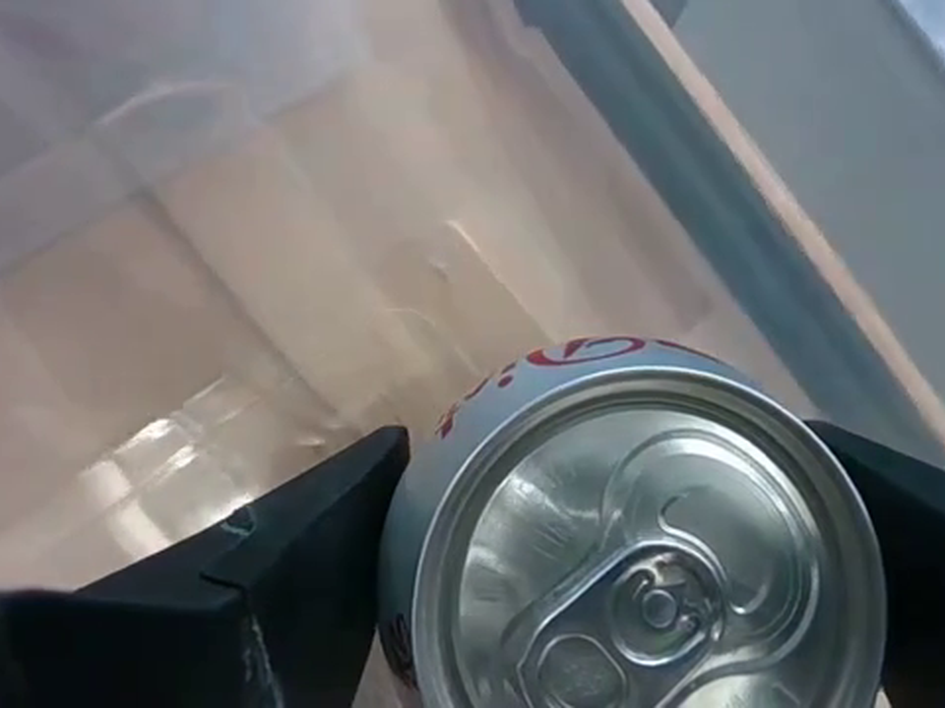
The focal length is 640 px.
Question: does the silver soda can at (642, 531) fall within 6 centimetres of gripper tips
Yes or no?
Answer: Yes.

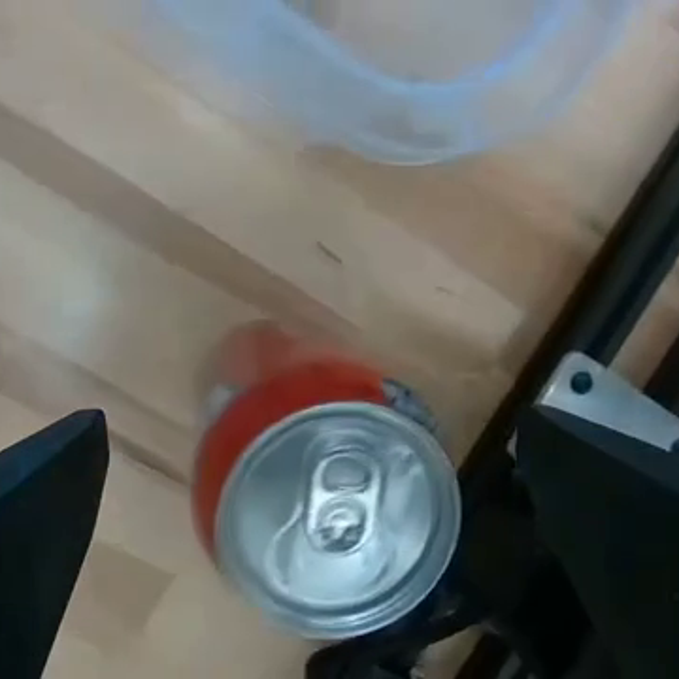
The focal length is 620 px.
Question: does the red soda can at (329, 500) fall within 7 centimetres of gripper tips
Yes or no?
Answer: Yes.

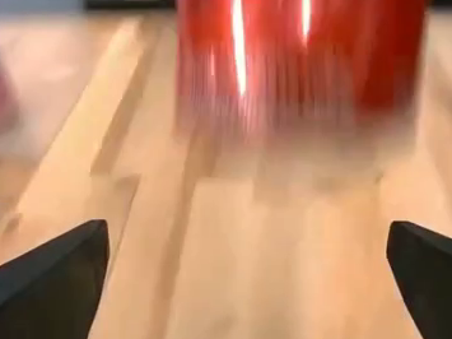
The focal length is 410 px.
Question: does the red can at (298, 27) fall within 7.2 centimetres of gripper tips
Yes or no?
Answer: Yes.

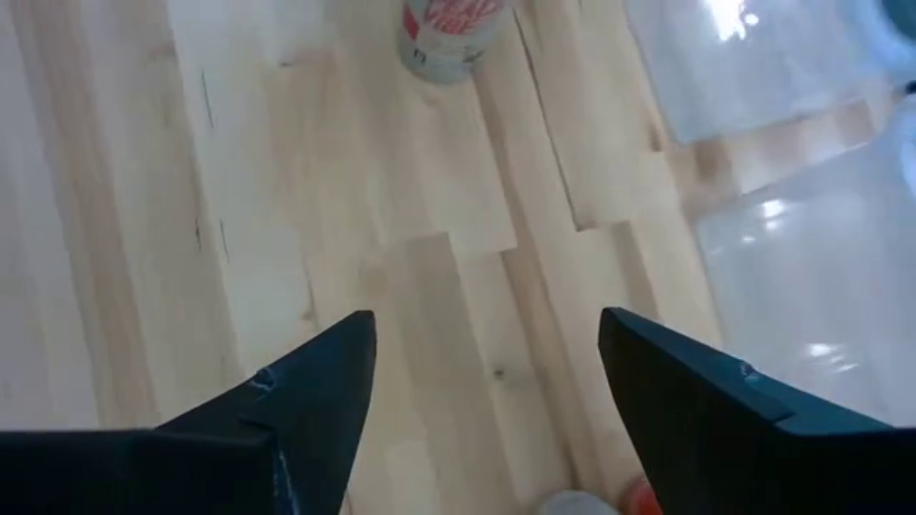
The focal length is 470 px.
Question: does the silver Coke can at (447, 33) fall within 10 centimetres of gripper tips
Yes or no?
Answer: No.

